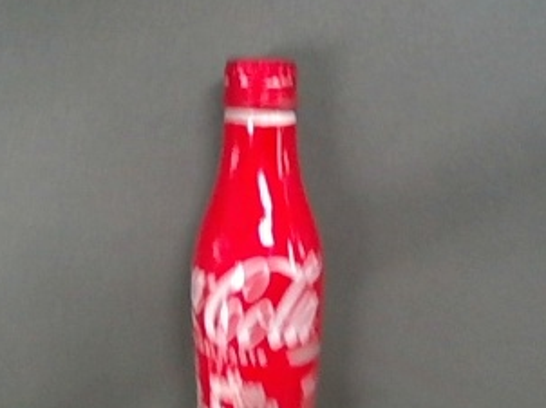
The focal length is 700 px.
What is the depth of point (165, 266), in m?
0.299
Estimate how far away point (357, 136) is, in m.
0.290
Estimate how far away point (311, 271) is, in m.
0.253
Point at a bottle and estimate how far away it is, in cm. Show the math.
Location: (257, 271)
Opposite edges: (192, 296), (322, 296)
Size in pixels = 322 − 192 = 130 px
True size ≈ 4.8 cm
Depth = focal length × true size / size in pixels = 700 × 4.8 / 130 = 25.8 cm
